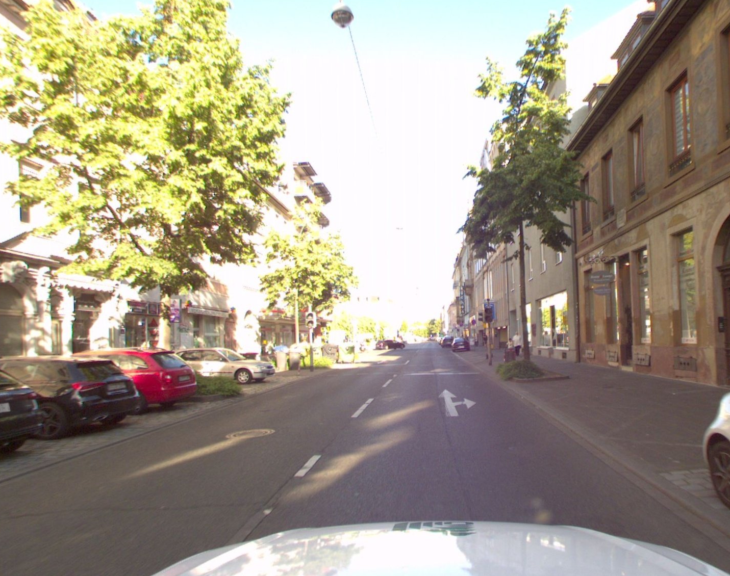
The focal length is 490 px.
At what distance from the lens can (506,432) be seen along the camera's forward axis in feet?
24.6

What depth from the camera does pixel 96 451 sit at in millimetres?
7944

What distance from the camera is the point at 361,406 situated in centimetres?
1086

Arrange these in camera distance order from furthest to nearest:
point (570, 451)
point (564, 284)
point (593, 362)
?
point (564, 284) → point (593, 362) → point (570, 451)

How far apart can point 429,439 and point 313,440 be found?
5.73 feet

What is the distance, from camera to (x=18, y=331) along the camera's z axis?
17.1 m

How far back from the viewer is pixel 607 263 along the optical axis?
677 inches

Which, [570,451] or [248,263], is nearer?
[570,451]

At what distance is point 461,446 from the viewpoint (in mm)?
6634

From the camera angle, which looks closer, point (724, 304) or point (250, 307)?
point (724, 304)

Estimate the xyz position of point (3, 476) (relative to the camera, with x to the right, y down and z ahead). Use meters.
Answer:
(-4.47, 2.37, 6.66)

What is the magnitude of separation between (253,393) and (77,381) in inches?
256

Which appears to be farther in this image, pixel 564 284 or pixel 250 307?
pixel 250 307

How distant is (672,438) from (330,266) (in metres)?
33.5

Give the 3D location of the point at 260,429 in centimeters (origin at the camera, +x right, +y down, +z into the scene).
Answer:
(-177, 247, 877)

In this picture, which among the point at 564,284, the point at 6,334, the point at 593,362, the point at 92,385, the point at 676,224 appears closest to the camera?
the point at 92,385

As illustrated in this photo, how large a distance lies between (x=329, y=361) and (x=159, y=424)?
18.9 metres

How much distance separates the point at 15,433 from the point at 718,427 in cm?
870

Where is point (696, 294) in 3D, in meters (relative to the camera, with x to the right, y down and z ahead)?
(8.02, 0.13, 11.03)

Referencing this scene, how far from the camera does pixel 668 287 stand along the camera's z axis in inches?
489

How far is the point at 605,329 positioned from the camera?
1719 cm

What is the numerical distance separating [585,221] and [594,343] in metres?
5.09

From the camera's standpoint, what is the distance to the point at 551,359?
23.1 m
